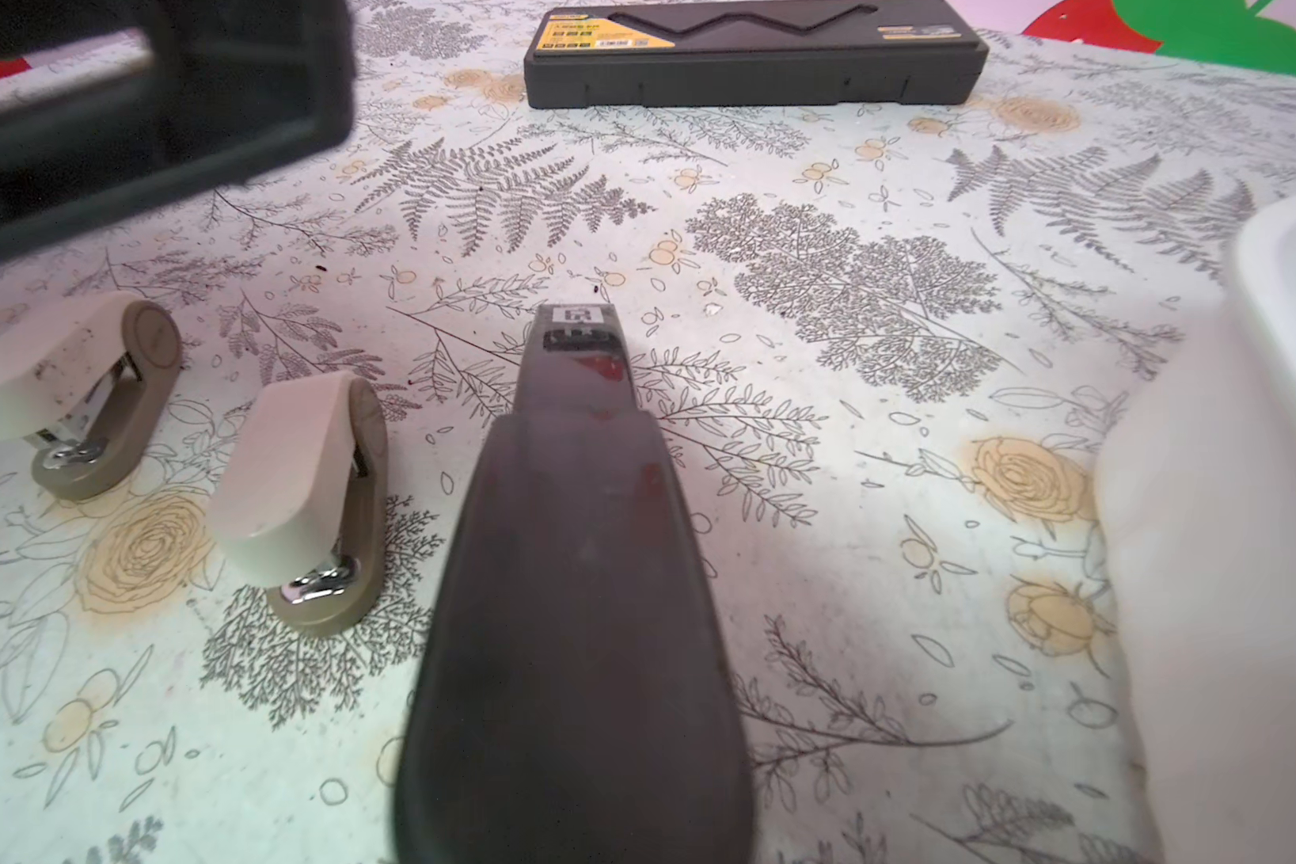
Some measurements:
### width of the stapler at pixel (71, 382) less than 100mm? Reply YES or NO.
YES

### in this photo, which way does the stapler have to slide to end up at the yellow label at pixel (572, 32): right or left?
right

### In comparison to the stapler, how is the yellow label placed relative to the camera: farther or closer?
farther

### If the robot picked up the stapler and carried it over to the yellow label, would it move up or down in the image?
up

